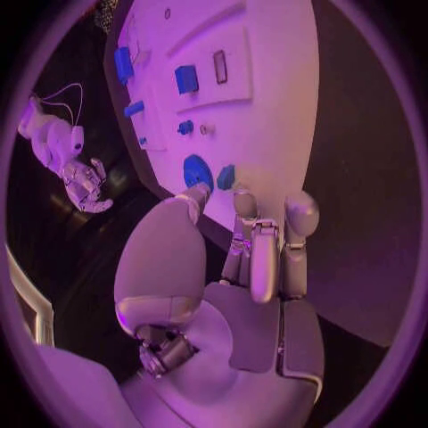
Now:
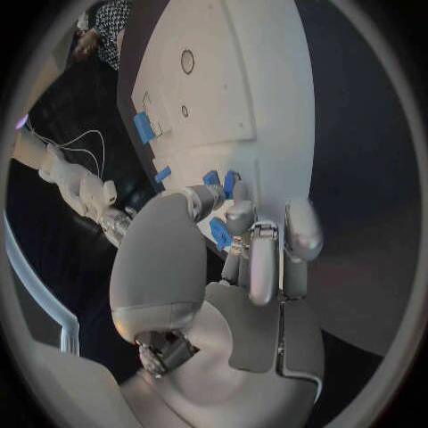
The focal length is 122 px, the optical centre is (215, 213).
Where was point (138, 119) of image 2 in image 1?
[119, 55]
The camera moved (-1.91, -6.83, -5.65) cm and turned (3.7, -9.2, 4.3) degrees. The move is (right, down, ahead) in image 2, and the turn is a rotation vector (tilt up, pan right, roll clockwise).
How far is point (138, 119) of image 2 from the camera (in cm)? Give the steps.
Same point in image 1: (119, 55)
Lens distortion: too large to triangulate
Depth by eye: about 20.8 cm
